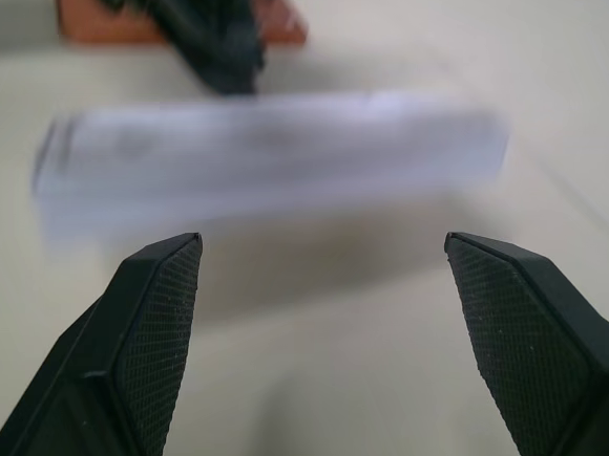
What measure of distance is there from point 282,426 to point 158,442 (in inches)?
2.66

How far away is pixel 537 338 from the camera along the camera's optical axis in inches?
2.70

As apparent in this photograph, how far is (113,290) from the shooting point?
0.219 feet

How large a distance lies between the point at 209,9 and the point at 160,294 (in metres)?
0.124

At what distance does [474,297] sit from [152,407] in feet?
0.220

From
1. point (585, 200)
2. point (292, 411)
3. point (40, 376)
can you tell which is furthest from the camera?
point (585, 200)

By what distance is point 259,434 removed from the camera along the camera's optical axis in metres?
0.126

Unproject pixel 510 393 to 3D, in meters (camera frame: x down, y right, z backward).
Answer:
(0.030, 0.037, -0.076)

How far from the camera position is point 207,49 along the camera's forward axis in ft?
0.511

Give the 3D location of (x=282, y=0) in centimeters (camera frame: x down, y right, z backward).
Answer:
(-17.7, -1.7, -31.4)

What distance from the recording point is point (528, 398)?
0.234 ft

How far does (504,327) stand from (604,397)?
21mm

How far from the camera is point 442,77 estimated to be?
314mm

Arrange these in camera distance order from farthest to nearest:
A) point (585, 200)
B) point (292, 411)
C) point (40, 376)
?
1. point (585, 200)
2. point (292, 411)
3. point (40, 376)

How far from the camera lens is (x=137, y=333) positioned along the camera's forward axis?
6.2 cm

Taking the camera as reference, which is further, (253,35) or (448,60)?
(448,60)

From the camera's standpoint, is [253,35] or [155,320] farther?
[253,35]

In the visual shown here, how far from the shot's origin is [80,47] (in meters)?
0.247

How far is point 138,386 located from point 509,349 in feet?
0.210

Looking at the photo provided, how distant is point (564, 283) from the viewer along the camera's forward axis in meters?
0.071

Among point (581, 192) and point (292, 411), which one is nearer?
point (292, 411)

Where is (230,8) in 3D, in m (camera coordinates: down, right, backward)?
(-0.083, -0.028, -0.153)
